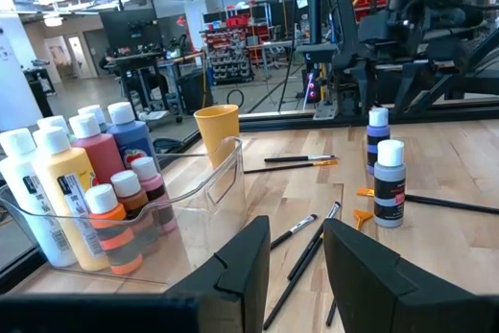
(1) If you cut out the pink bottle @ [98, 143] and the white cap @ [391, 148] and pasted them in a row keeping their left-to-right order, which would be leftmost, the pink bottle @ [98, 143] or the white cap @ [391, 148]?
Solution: the pink bottle
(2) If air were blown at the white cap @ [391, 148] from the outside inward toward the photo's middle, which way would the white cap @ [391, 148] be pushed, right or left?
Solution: left
